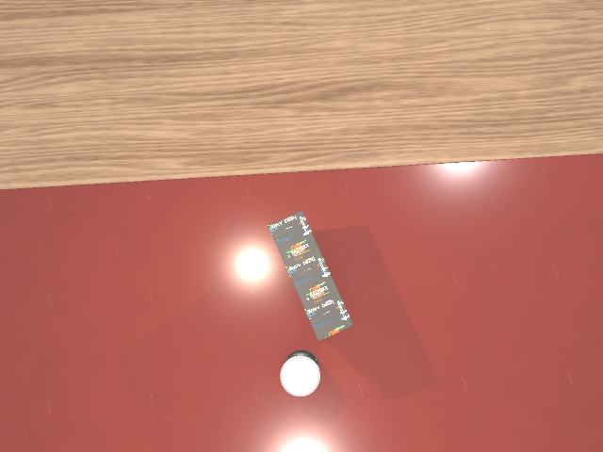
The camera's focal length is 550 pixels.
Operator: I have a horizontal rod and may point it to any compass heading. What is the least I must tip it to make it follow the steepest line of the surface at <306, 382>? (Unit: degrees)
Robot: 0
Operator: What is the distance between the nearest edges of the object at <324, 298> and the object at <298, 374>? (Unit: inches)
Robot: 1.5
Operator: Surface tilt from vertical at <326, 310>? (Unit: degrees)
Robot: 90
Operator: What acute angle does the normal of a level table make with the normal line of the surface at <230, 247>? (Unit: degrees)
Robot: 0
